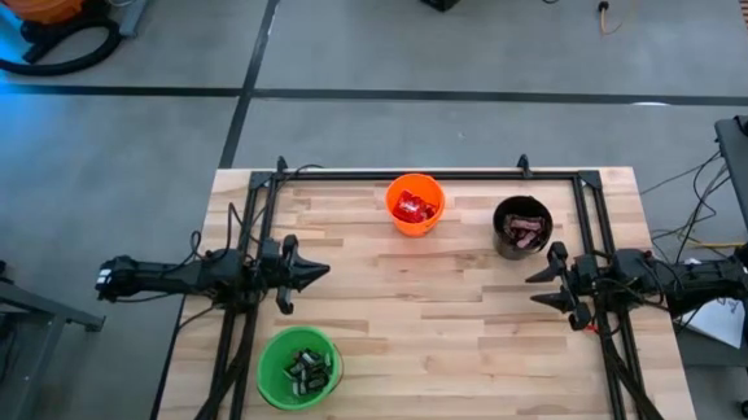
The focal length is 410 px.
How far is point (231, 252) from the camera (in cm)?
79.1
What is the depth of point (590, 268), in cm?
79.4
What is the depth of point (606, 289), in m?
0.851
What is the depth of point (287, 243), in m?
0.902
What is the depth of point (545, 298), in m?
0.841
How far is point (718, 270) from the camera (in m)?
0.852
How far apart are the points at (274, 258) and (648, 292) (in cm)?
75.4
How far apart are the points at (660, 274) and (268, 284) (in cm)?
81.0
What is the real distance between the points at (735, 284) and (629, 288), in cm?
22.8
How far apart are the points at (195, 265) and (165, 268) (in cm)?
6.3
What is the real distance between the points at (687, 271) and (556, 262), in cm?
26.8
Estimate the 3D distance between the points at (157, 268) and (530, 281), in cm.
78.3
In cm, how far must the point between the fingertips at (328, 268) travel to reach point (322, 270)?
1.6
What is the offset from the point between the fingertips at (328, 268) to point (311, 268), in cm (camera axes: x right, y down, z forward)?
-3.3, -0.1, -1.3
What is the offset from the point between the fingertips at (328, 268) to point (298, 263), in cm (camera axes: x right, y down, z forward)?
-6.1, -1.2, -1.2
